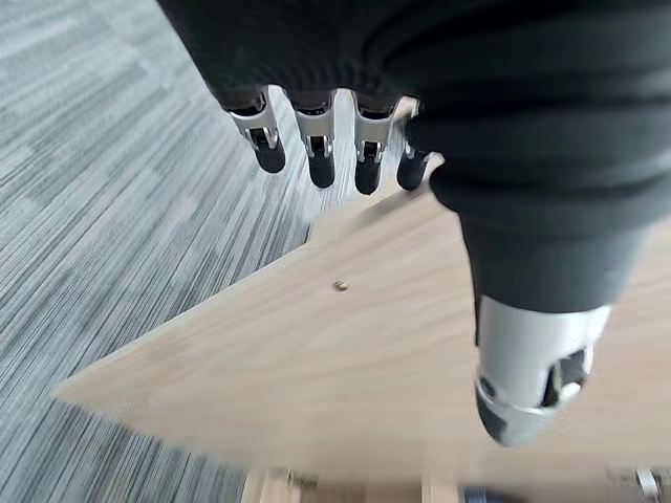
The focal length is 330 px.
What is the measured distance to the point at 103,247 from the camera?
68.0 centimetres

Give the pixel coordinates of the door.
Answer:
[346,357]

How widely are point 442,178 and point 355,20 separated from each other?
0.030 meters

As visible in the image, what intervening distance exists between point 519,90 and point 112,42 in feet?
4.055

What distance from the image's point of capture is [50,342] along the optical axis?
0.561 metres

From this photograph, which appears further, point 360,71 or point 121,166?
point 121,166

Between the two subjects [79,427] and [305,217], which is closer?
[79,427]

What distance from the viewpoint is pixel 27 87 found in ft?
2.249

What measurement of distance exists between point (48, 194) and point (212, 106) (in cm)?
61.8

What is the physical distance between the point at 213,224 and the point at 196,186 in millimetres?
121

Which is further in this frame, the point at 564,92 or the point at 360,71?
the point at 360,71

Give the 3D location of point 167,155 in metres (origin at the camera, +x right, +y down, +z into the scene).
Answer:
(-0.475, -0.320, 0.886)

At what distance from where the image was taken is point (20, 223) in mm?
588

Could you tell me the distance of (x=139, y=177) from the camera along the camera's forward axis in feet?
2.635

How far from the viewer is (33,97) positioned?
0.686 metres

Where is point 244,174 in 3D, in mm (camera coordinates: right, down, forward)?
(-325, -330, 1088)

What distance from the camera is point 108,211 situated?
715 millimetres

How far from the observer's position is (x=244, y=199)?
1047 mm
